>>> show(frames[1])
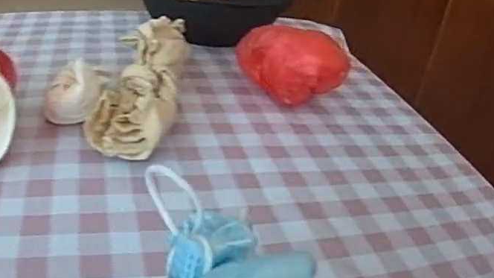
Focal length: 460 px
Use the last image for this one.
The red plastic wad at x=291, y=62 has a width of 7.1 cm.
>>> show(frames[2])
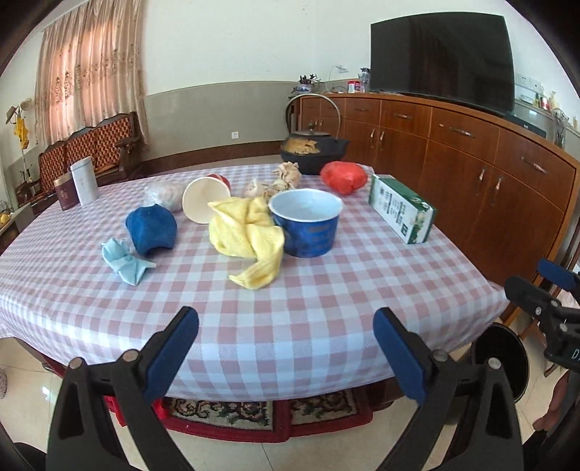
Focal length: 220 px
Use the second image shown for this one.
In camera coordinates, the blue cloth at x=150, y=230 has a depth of 23.8 cm.
